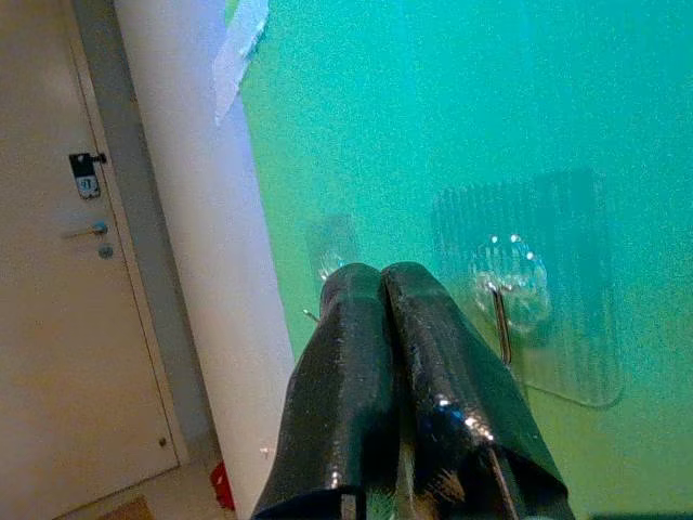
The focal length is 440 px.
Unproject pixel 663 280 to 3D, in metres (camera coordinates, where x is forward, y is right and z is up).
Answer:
(0.087, 0.063, -0.005)

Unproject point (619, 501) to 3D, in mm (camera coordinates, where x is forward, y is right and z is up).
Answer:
(103, 64, -58)

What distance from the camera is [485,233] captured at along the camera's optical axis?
123 mm

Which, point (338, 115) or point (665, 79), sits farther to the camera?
point (338, 115)

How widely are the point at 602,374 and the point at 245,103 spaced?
0.25 m

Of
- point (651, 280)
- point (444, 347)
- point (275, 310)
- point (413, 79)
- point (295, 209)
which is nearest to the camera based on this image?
point (444, 347)

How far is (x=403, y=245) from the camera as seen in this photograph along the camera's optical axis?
0.16 metres

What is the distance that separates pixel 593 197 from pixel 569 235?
11mm

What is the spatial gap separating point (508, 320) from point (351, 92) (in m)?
0.10

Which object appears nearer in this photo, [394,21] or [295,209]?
[394,21]

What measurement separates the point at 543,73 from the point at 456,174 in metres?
0.04

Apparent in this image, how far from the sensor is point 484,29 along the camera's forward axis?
4.32 inches

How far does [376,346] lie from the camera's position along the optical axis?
0.215ft

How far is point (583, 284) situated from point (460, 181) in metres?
0.04

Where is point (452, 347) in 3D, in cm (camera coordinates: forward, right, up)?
(6.5, 1.6, -1.4)

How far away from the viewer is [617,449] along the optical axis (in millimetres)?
101

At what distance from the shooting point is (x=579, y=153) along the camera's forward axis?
9.6 cm

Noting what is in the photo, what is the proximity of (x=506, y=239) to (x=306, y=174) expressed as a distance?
12.3 cm

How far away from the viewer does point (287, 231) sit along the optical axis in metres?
0.26

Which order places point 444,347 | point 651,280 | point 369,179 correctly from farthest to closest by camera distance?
point 369,179 → point 651,280 → point 444,347

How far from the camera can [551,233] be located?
0.11 meters

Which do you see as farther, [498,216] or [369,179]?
[369,179]

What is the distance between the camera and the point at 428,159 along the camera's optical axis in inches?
5.41
